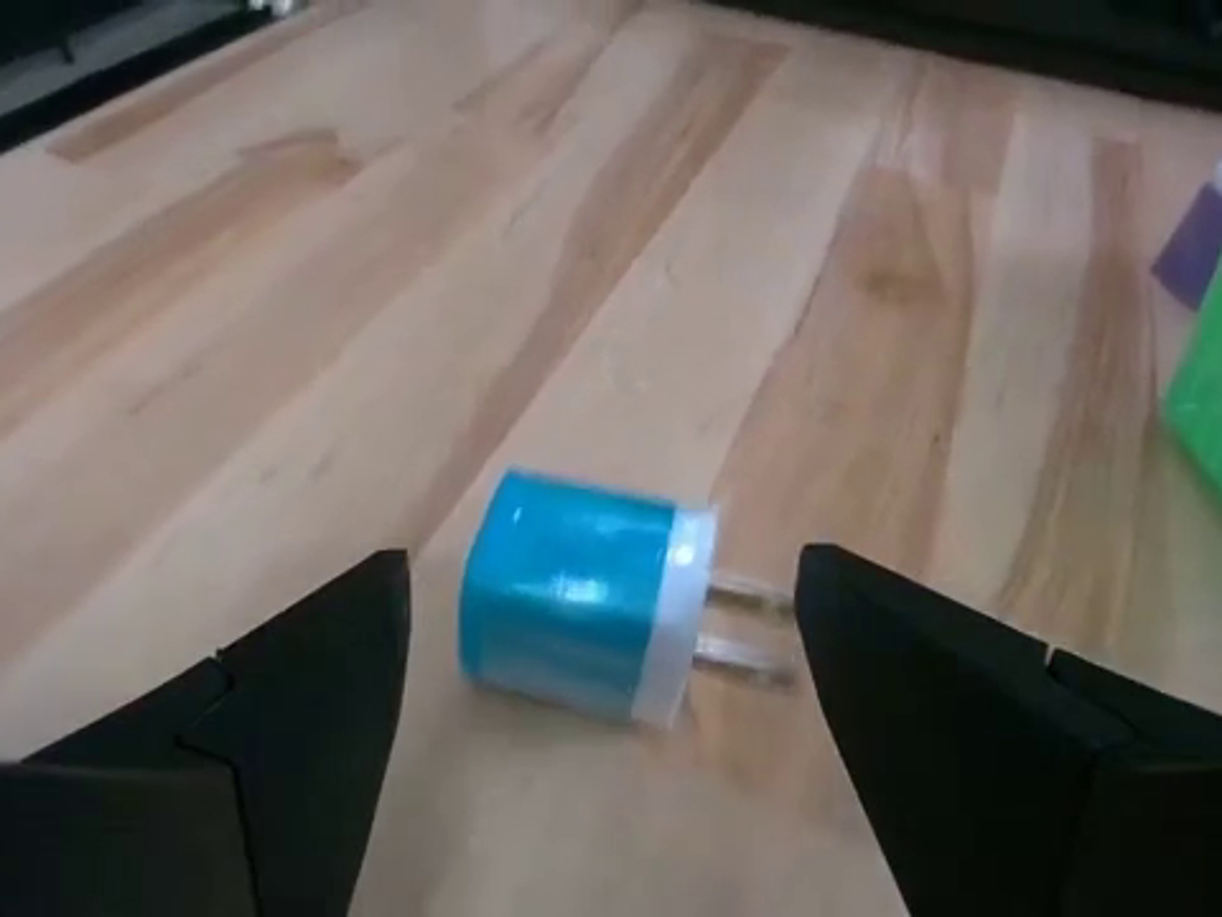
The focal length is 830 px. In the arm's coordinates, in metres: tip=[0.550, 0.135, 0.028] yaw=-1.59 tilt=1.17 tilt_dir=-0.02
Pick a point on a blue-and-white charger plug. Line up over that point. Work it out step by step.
Blue-and-white charger plug: at (589, 625)
Where the gripper would land: (625, 639)
Gap right in the image ≈ -0.005 m
Gap up in the image ≈ 0.002 m
Image right, in the arm's axes = (cos(yaw), sin(yaw)) = (cos(-1.59), sin(-1.59)) = (-0.019, -1.000)
Image up, in the arm's axes = (-sin(yaw), cos(yaw)) = (1.000, -0.019)
Move = gap right × image right + gap up × image up = -0.005 × (-0.019, -1.000) + 0.002 × (1.000, -0.019) = (0.002, 0.005) m
Target = tip + move = (0.550, 0.135) + (0.002, 0.005) = (0.552, 0.140) m
Length of the move = √(0.002² + 0.005²) = 0.005 m
Lined up before the move (within 0.02 m)? 0.005 < 0.02, so yes
